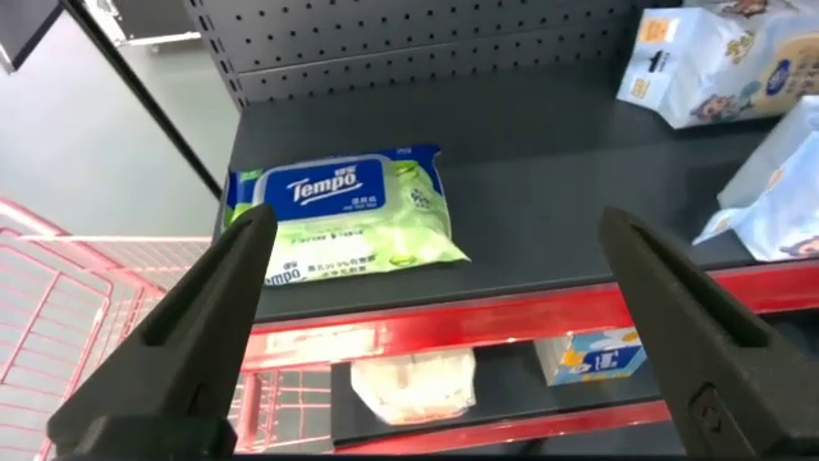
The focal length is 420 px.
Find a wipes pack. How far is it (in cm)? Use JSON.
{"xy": [341, 210], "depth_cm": 31.5}
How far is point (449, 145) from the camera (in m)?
0.424
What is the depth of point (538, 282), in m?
0.324
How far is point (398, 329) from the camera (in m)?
0.324
